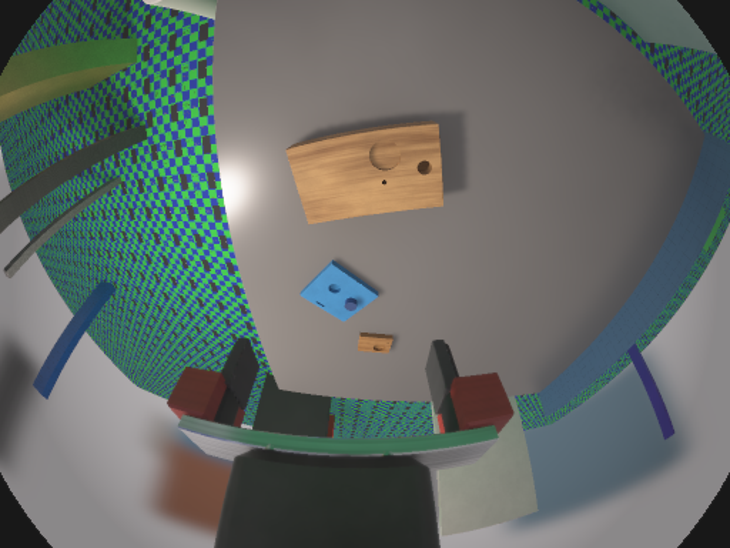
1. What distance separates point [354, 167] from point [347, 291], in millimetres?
240mm
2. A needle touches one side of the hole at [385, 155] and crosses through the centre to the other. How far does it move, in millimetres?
40mm
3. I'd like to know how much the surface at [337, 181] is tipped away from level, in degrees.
0 deg
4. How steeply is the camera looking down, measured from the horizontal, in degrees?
51 deg
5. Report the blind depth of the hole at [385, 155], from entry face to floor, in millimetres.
5mm
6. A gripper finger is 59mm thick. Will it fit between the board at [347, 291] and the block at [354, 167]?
Yes
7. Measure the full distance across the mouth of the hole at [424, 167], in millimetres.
19mm
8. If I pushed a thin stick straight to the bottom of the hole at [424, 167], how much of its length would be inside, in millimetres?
20mm
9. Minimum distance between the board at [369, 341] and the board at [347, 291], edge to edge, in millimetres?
59mm
